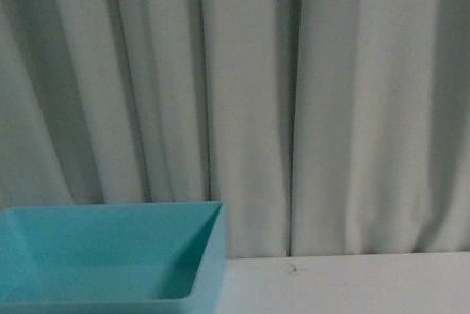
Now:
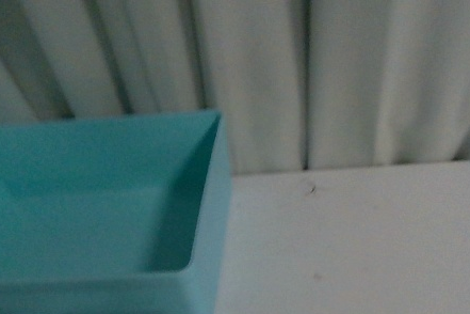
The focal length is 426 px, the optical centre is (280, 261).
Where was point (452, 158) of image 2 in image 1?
[410, 251]
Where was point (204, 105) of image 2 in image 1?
[209, 199]
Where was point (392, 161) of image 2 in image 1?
[361, 252]
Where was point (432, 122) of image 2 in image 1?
[390, 219]
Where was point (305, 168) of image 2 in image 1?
[288, 255]
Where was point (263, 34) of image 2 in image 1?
[258, 147]
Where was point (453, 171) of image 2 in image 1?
[411, 259]
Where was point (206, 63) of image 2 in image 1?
[213, 165]
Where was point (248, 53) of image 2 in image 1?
[246, 160]
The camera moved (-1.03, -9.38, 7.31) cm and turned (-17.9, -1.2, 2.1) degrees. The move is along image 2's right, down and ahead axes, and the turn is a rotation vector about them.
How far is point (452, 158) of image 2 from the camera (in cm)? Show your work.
Same point in image 1: (410, 251)
Lens distortion: small
With the camera's turn undone = (410, 251) rotated by (17.9, 1.2, -2.1) degrees = (425, 106)
Disparity in y = 106 - 158 = -52 px
Pixels from centre = 106 - 261 = -155 px
Depth = (focal length * move down - pixels from centre * move ahead) / disparity = (426 * (-9.38) - (-155) * 7.31) / (-52) = (-3995.88 - (-1133.05)) / (-52) = -2862.83 / (-52) = 55.1 cm
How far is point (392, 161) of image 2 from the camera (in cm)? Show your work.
Same point in image 1: (361, 252)
Lens distortion: small
With the camera's turn undone = (361, 252) rotated by (17.9, 1.2, -2.1) degrees = (372, 110)
Disparity in y = 110 - 161 = -51 px
Pixels from centre = 110 - 261 = -151 px
Depth = (focal length * move down - pixels from centre * move ahead) / disparity = (426 * (-9.38) - (-151) * 7.31) / (-51) = (-3995.88 - (-1103.81)) / (-51) = -2892.07 / (-51) = 56.7 cm
